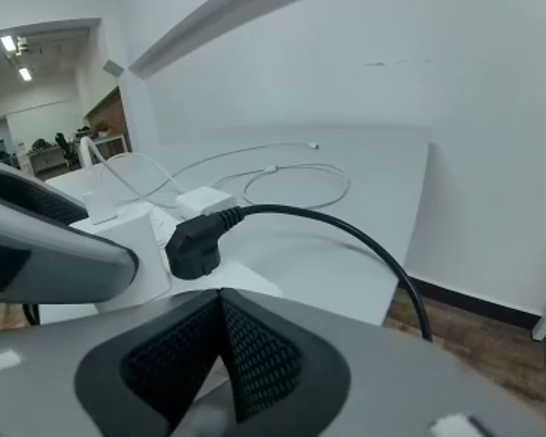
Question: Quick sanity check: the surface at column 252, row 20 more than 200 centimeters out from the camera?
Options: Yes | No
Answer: No

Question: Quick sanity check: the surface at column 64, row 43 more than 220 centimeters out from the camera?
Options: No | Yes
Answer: Yes

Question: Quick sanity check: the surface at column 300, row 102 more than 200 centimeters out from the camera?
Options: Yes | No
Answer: No

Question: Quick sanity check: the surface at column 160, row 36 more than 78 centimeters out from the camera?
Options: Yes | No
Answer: Yes

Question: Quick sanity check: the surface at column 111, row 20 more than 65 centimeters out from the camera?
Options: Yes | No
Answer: Yes

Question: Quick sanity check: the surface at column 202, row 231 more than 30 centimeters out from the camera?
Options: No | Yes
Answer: No

